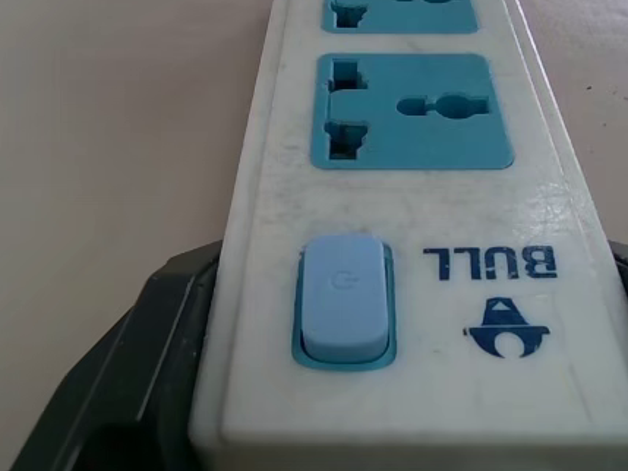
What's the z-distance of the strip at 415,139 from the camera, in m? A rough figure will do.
0.10
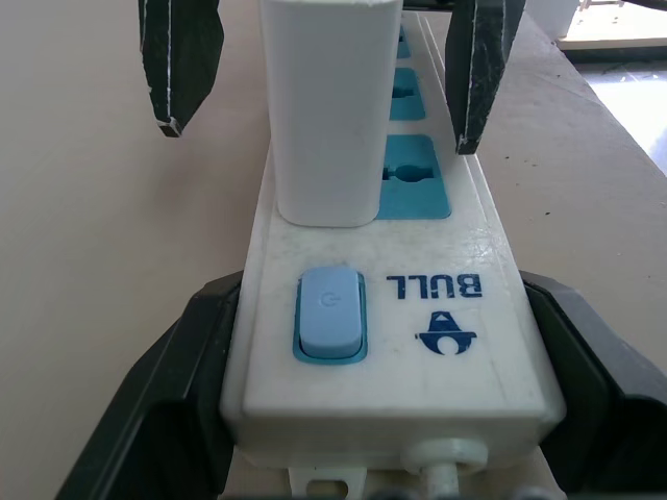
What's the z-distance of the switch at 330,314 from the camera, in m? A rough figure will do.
0.07
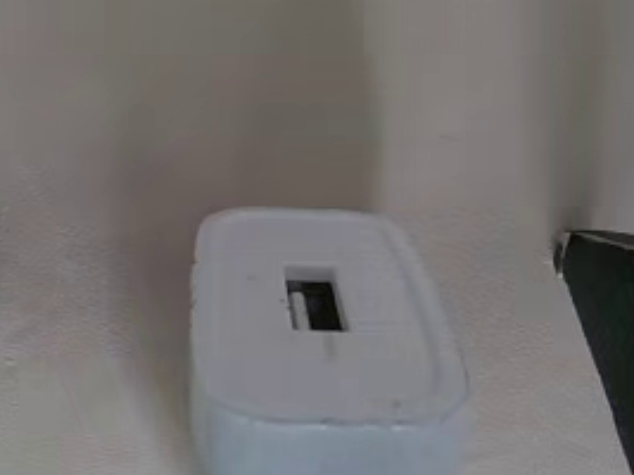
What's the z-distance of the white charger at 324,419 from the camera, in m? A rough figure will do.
0.08
